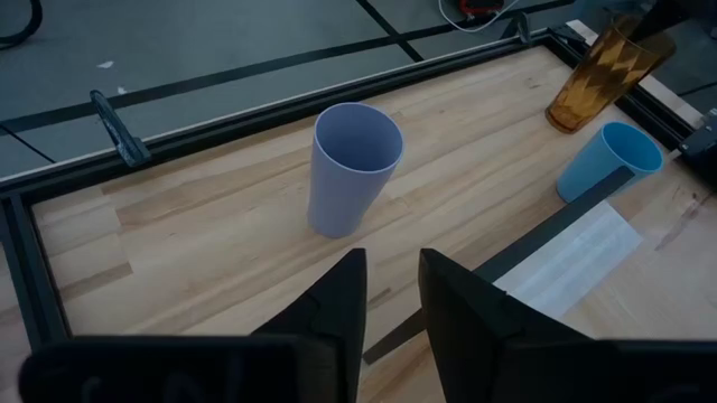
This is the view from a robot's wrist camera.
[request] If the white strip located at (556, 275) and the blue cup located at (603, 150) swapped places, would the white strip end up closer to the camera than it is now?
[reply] no
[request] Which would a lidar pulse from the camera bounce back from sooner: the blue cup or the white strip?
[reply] the white strip
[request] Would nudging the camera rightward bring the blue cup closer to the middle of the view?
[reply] yes
